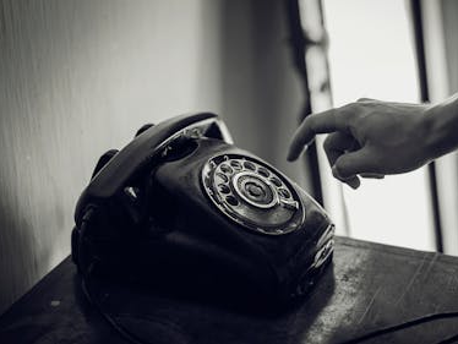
est. distance the black rotary telephone at (200, 216) to point (49, 295): 7.2 inches.
relative depth point (138, 99) wrt point (49, 295): 7.7 inches.
camera range to the black rotary telephone at (200, 216): 41.3 inches.
point (305, 230) depth (from camera): 42.3 inches.
lens-to-point (235, 233) distance: 40.8 inches.
range point (305, 230) to point (235, 233): 3.0 inches.
